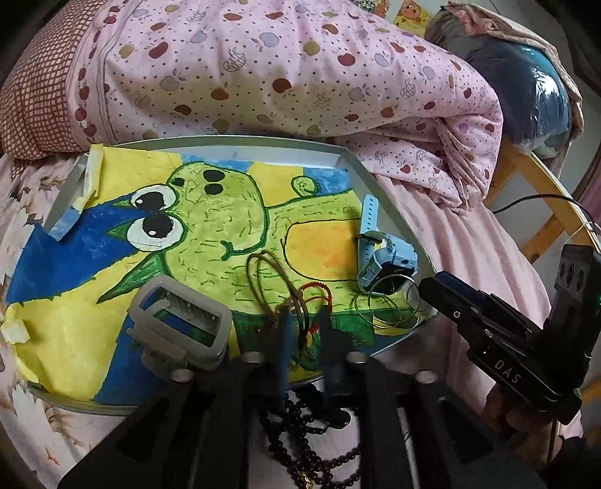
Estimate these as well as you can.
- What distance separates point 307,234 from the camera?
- Roughly 22.3 cm.
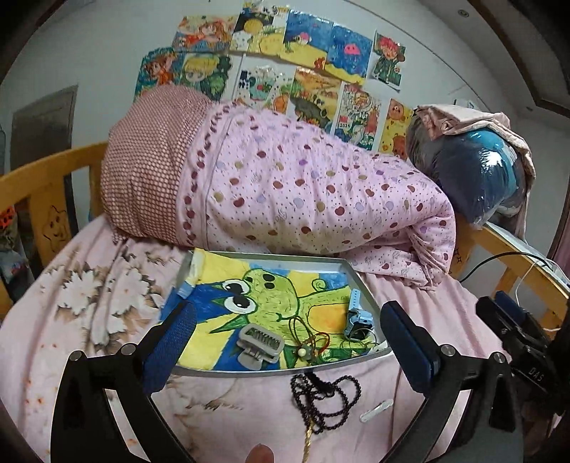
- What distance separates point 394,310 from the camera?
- Roughly 9.2 cm.
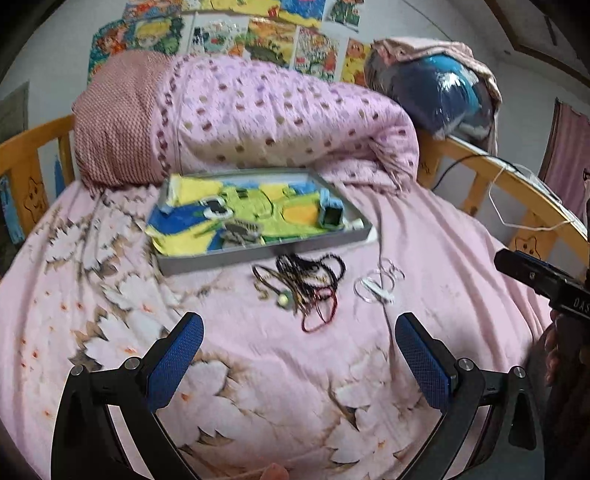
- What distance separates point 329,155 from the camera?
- Roughly 58.1 cm.
